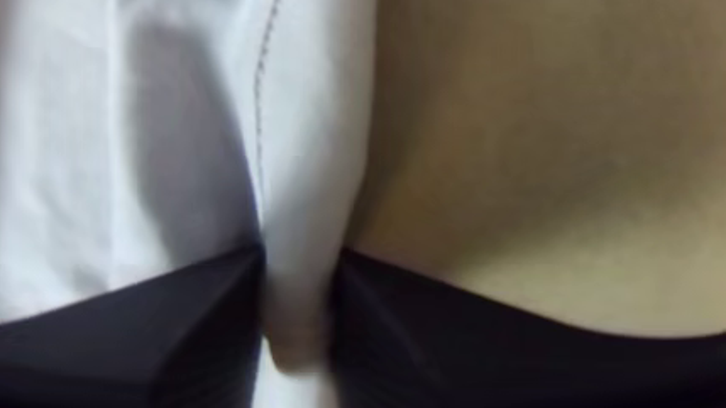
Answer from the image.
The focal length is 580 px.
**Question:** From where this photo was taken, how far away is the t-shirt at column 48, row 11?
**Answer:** approx. 10.5cm

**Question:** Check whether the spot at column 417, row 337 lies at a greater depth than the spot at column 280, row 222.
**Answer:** nope

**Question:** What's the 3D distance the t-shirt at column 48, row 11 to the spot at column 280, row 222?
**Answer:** approx. 6.8cm

